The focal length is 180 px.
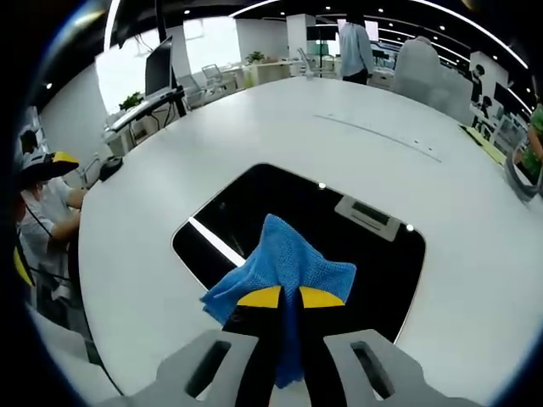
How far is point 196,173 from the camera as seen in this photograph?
26.8cm

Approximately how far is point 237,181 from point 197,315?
170 millimetres

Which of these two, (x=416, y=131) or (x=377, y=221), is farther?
(x=416, y=131)

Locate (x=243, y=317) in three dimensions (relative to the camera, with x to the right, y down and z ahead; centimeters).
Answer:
(-1.9, 5.5, 7.5)

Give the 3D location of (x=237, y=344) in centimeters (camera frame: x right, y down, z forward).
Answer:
(-1.7, 5.5, 5.4)

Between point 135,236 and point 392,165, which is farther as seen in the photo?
point 392,165

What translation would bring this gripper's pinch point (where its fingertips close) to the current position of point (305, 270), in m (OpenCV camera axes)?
(0.007, -0.011, -0.007)

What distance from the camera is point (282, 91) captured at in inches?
23.41

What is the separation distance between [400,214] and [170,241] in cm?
27.9

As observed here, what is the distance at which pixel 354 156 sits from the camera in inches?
10.20

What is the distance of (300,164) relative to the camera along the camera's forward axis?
25.4 centimetres

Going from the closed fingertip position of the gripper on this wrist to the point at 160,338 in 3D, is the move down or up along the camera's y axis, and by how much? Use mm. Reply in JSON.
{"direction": "down", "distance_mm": 72}

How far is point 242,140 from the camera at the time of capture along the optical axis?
32.3cm

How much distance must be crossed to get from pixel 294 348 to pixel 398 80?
1.126m

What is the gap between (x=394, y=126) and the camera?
0.340 metres

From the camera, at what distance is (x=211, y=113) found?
1.628 ft

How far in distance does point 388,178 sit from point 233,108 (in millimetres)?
494

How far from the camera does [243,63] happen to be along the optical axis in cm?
362.7

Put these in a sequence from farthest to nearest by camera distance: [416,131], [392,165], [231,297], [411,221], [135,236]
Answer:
[416,131] → [392,165] → [135,236] → [411,221] → [231,297]

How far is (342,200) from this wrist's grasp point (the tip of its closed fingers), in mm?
109

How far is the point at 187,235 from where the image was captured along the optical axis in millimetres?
183

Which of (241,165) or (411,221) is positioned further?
(241,165)

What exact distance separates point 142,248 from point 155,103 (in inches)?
22.48

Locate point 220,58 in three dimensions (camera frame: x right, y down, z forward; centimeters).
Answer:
(-158.7, -388.9, 328.3)

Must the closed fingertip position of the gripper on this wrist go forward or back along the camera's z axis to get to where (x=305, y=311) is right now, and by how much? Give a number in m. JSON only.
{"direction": "back", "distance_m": 0.047}

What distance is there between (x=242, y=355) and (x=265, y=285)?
6.8 cm

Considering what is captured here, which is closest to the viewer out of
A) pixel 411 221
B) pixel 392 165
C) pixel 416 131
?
pixel 411 221
